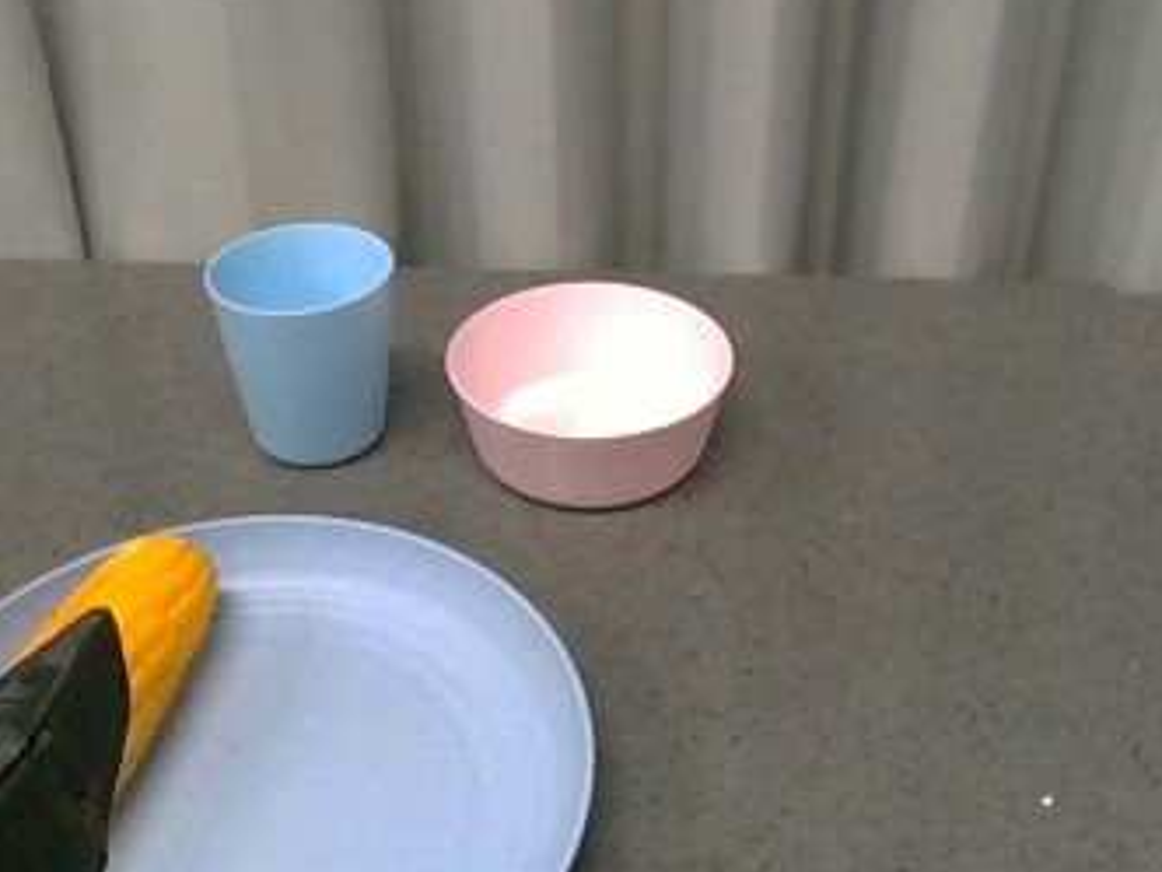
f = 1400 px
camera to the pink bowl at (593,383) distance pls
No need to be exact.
Approximately 0.64 meters.
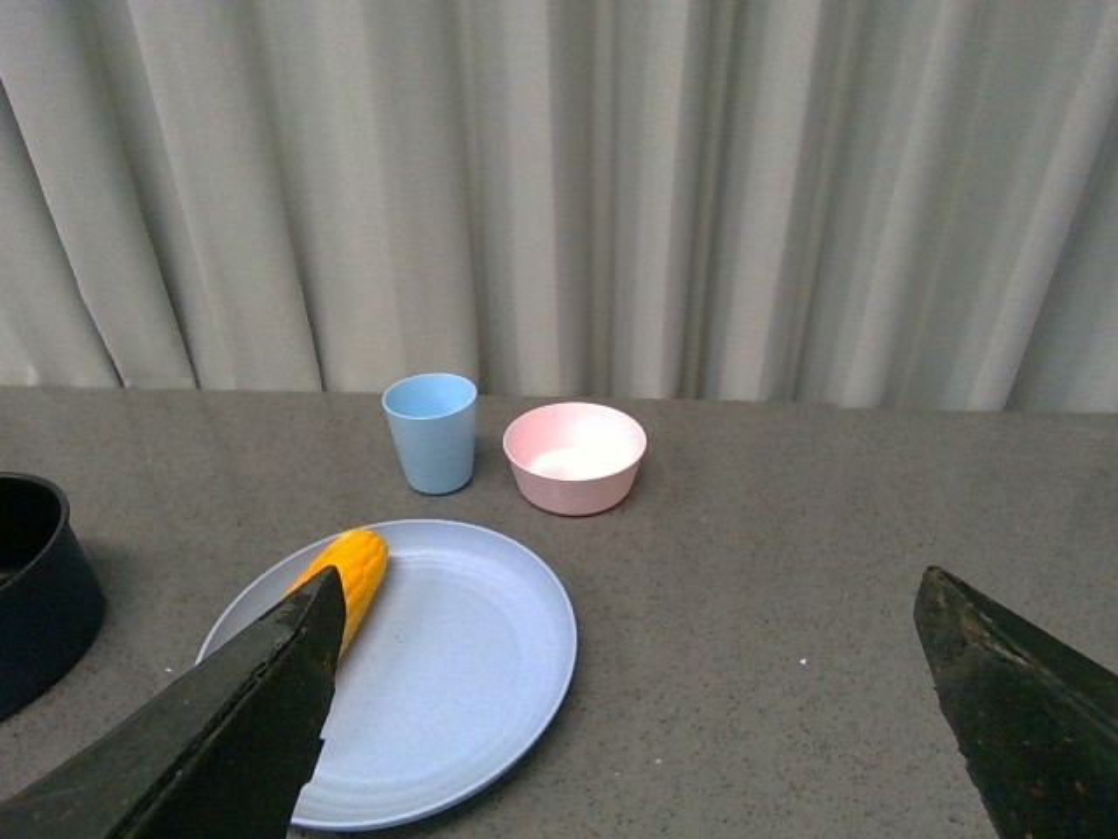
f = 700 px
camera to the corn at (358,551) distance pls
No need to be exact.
Approximately 0.47 meters.
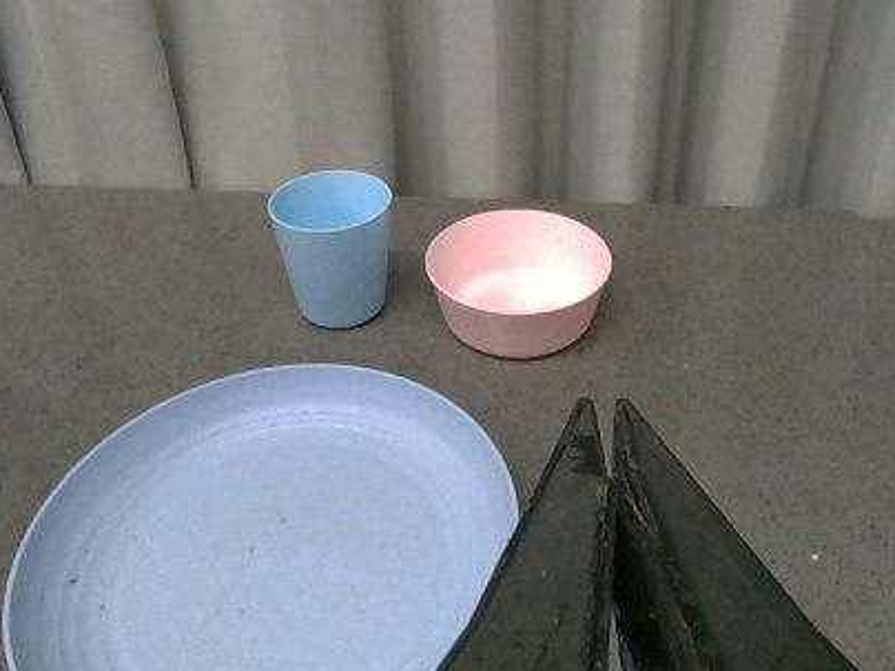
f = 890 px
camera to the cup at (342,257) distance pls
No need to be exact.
Approximately 0.54 meters.
